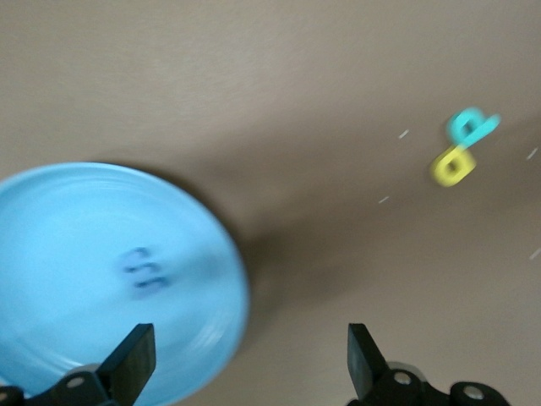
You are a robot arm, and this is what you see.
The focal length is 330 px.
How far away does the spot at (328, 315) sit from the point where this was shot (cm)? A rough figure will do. Looks like 28 centimeters.
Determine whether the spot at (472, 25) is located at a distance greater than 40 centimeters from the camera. no
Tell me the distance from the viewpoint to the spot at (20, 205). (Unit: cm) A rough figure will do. The spot at (20, 205) sits about 22 centimeters away.
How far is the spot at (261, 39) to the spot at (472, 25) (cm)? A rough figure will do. I'd say 15 centimeters.
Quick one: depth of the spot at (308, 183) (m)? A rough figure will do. 0.24 meters or so.
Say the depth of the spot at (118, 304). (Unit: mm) Maybe 248 millimeters.
